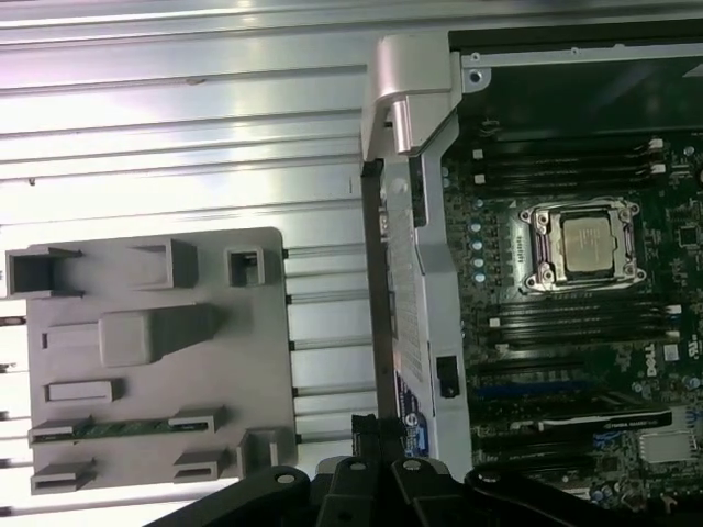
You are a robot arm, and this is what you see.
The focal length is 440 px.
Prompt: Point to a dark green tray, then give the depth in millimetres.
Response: I can't see the dark green tray here.

Prompt: Find the distance between the socket at (581, 245) and the camera.
Response: The camera is 355 mm from the socket at (581, 245).

